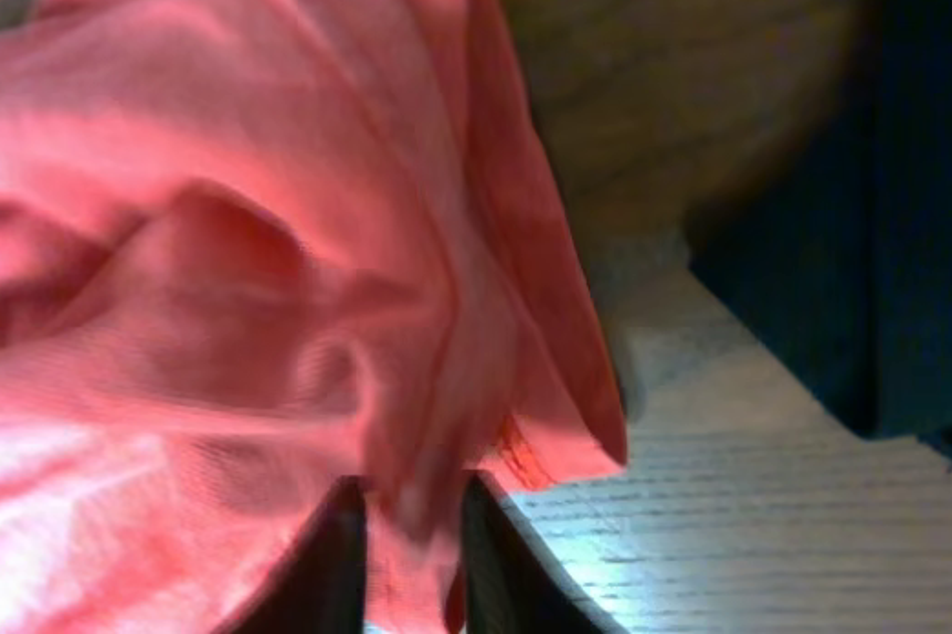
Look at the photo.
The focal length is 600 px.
The navy garment at column 850, row 267 on the left side of the tool? Yes or no?
Answer:
no
How far forward is the navy garment at column 850, row 267, measured from the fingertips along where the gripper points, in inches? Number only.
Answer:
0.7
I'd like to know the vertical offset, gripper frame, from my fingers' line to the navy garment at column 850, row 267. Give it in inches.
Answer:
up 1.4
